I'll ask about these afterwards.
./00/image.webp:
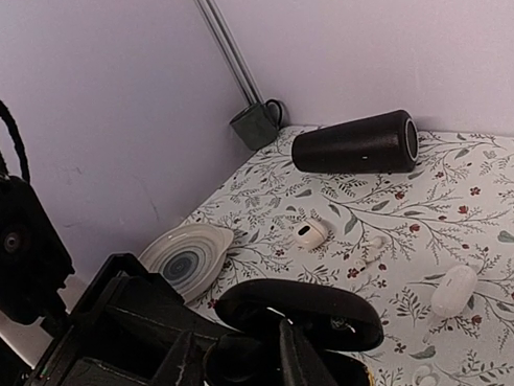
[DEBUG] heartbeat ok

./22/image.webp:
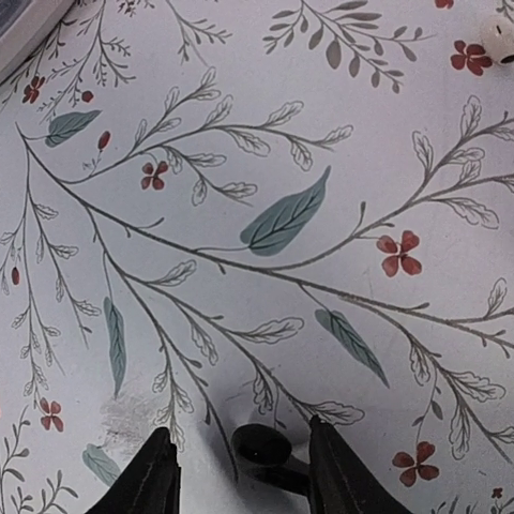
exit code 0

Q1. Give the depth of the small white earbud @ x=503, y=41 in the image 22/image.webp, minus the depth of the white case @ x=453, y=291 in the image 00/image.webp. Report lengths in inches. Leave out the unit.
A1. -8.8

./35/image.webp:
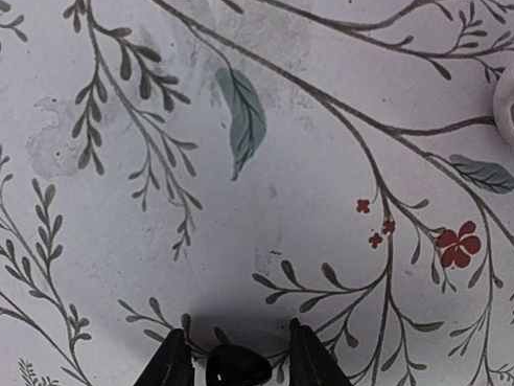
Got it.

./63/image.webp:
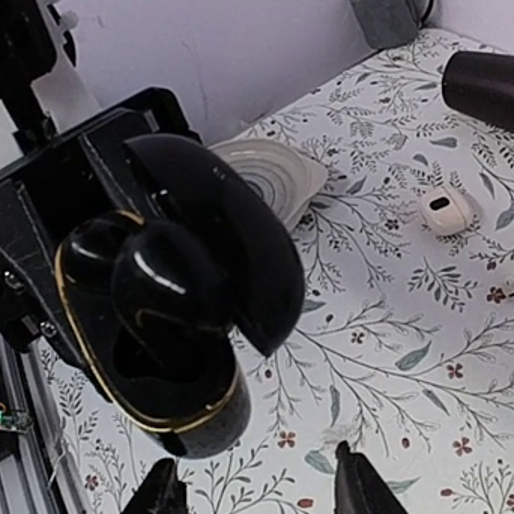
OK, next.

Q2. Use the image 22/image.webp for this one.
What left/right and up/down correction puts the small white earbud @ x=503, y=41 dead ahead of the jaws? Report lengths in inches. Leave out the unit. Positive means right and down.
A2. (3.5, -4.6)

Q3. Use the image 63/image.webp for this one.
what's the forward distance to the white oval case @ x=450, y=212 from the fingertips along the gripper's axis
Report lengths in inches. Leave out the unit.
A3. 13.4

